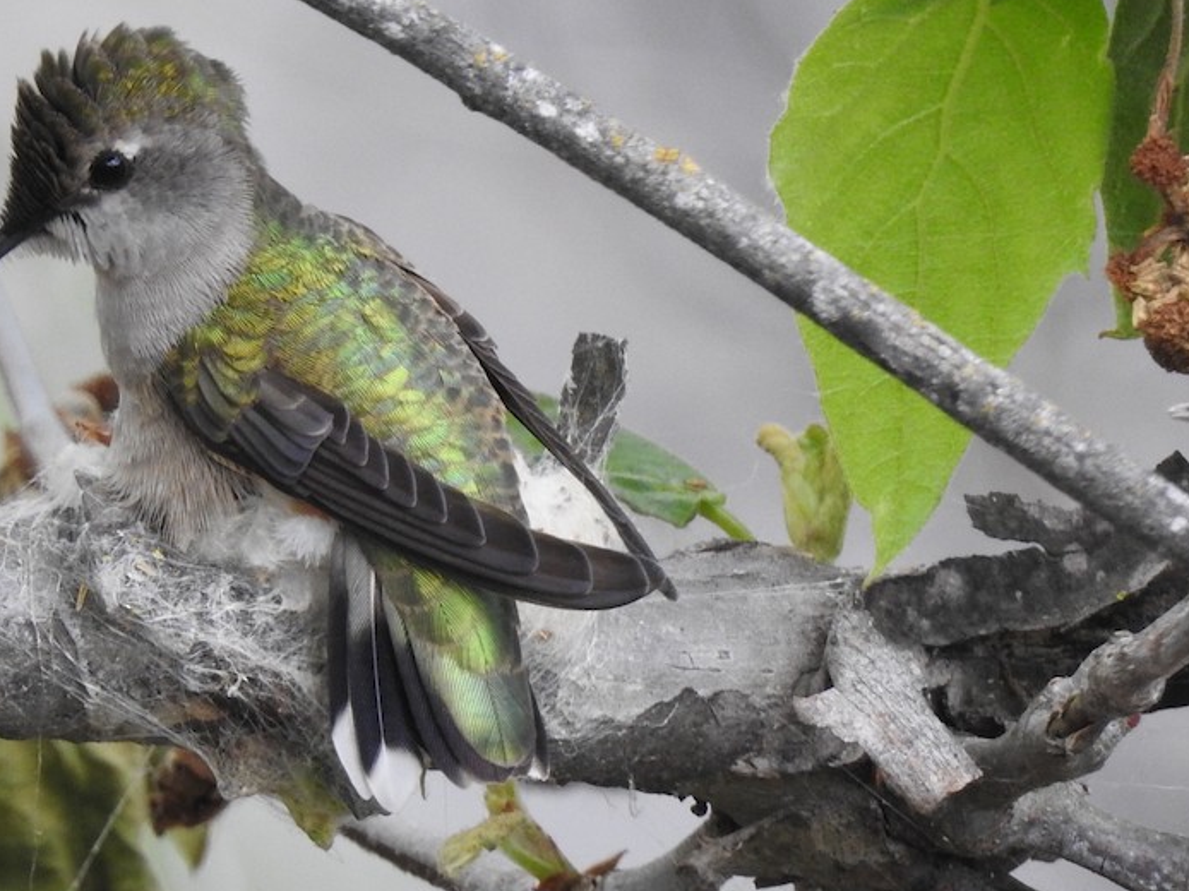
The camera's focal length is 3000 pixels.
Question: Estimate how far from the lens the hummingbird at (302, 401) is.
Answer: 20cm

